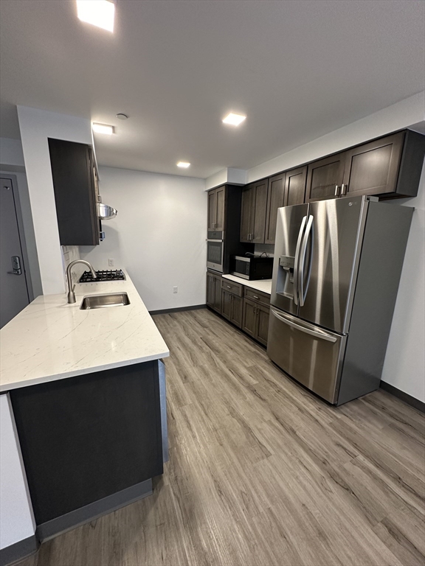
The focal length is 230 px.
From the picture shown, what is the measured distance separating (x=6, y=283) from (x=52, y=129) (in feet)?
7.77

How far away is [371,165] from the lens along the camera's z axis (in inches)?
79.8

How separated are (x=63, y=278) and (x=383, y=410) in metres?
3.31

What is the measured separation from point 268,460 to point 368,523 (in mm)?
583

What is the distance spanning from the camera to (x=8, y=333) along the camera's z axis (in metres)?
1.40

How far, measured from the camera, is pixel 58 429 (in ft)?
3.63

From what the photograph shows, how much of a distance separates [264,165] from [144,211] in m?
2.13

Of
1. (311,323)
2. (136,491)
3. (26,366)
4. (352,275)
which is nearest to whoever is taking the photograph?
(26,366)

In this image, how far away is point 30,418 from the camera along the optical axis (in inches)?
41.4

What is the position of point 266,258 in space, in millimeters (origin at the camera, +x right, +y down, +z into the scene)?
(846, -386, 3615)

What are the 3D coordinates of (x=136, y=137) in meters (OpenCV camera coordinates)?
(-0.84, -1.61, 2.55)

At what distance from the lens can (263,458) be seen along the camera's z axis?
1628 mm

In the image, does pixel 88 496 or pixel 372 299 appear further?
pixel 372 299

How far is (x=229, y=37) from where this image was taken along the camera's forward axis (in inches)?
49.3

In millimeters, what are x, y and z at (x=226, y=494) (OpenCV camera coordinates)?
(87, 1272, 1395)

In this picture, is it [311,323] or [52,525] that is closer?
[52,525]

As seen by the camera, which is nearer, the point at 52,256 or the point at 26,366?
the point at 26,366

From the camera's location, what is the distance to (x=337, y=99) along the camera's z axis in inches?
69.9

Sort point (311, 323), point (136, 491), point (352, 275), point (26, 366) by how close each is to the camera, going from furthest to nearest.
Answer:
point (311, 323) > point (352, 275) > point (136, 491) > point (26, 366)

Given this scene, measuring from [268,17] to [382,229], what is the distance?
163cm

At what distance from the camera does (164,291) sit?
177 inches

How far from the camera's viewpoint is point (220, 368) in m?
2.70

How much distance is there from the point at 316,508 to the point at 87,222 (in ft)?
9.19
